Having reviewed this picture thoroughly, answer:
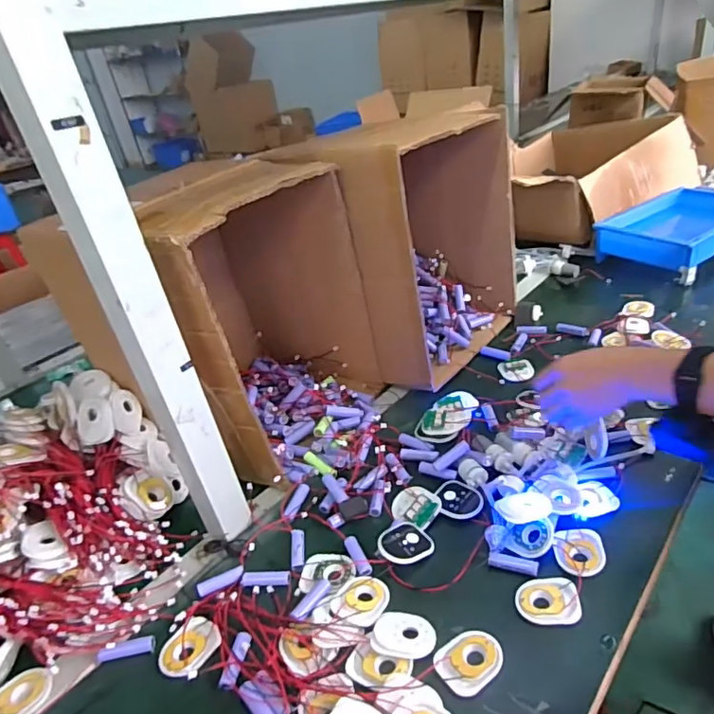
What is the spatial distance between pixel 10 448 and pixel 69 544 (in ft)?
0.496

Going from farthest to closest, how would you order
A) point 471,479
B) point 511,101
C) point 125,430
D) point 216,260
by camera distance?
point 511,101
point 216,260
point 125,430
point 471,479

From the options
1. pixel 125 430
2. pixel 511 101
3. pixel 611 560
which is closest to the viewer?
pixel 611 560

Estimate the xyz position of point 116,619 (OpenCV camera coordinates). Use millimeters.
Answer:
(-239, 265, 548)

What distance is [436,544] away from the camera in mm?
571

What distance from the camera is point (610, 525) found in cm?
54.7

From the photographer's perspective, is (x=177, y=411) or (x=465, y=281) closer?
(x=177, y=411)

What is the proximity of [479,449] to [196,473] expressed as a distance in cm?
33.0

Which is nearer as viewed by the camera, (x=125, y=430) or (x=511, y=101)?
(x=125, y=430)

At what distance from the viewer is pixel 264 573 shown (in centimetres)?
58.3

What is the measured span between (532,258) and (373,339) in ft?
1.586

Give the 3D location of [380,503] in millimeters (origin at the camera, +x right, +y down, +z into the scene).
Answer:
(29, 174, 631)

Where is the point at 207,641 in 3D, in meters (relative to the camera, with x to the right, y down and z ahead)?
(-0.143, 0.275, 0.517)

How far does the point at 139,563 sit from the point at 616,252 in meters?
0.986

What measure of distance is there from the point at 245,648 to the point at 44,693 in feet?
0.628

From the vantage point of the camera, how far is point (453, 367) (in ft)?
2.749

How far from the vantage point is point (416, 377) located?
80.1 cm

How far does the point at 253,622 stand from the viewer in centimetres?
50.9

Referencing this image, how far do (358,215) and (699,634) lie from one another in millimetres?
1124

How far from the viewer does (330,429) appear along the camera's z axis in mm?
740

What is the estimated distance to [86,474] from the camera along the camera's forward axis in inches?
25.64

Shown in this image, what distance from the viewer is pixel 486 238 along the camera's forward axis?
942 millimetres

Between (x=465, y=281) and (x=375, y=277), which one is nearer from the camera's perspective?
(x=375, y=277)
